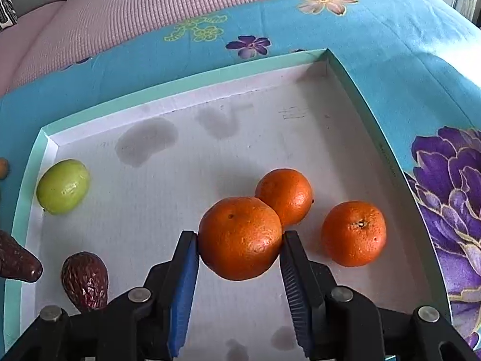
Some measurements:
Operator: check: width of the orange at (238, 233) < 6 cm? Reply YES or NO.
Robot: YES
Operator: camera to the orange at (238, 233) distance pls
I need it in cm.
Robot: 10.7 cm
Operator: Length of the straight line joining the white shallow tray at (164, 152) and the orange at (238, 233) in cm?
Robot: 15.3 cm
